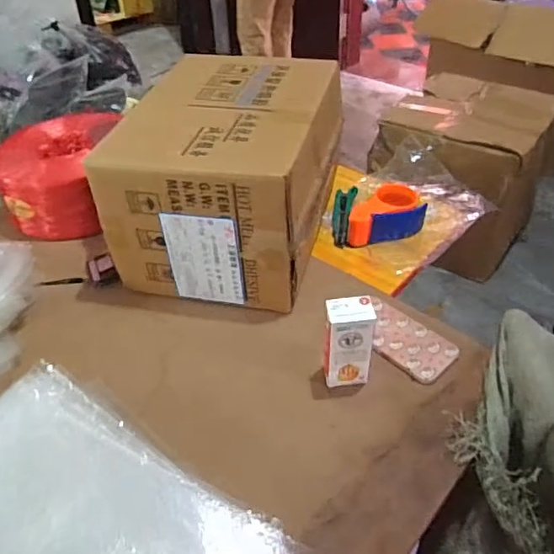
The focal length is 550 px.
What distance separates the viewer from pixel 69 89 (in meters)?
1.236

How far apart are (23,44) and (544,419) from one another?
255.7 cm

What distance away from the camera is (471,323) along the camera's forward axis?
1602mm

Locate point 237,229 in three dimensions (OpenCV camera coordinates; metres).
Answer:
(-0.054, -0.064, 0.732)

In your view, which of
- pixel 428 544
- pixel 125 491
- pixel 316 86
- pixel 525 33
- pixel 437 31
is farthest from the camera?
pixel 437 31

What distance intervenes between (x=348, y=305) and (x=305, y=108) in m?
0.311

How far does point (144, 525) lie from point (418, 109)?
1434 mm

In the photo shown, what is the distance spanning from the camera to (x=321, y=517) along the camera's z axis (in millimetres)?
599

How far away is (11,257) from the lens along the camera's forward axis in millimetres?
795

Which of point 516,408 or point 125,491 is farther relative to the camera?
point 516,408

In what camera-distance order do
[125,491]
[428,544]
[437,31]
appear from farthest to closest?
[437,31] > [428,544] > [125,491]

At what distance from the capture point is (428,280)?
5.466ft

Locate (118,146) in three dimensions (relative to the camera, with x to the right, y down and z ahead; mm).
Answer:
(-216, -178, 743)

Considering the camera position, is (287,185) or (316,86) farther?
(316,86)

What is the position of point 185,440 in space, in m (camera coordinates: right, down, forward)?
(-0.112, 0.200, 0.668)

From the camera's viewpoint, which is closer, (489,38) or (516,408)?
(516,408)

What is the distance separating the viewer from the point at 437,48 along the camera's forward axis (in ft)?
6.609

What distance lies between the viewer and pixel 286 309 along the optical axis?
807 millimetres

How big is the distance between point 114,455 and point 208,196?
330 millimetres

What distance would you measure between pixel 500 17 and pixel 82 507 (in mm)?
1890

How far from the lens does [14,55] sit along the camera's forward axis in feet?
7.789

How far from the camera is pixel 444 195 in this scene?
1068mm

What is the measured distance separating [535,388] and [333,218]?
472 millimetres
